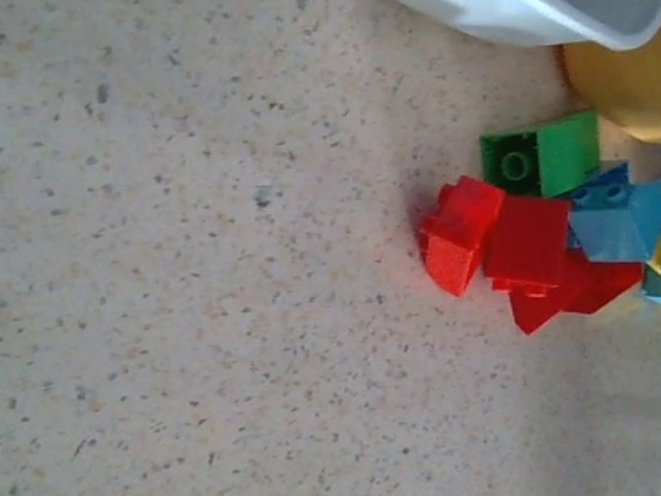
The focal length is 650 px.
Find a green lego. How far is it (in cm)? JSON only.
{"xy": [549, 159], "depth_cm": 29.4}
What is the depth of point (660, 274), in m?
0.43
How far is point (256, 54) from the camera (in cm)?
22.3
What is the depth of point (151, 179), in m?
0.20
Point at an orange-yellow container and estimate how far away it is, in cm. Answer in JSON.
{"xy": [645, 89], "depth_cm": 31.5}
